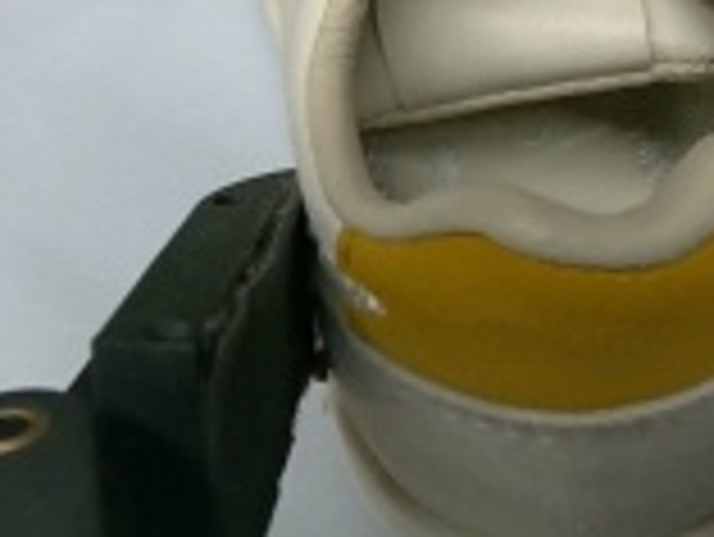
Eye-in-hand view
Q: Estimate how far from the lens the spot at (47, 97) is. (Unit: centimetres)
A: From the look of it, the spot at (47, 97) is 17.8 cm from the camera.
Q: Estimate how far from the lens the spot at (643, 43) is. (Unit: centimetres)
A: From the look of it, the spot at (643, 43) is 9.4 cm from the camera.
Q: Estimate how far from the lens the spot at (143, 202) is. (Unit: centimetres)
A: From the look of it, the spot at (143, 202) is 16.6 cm from the camera.
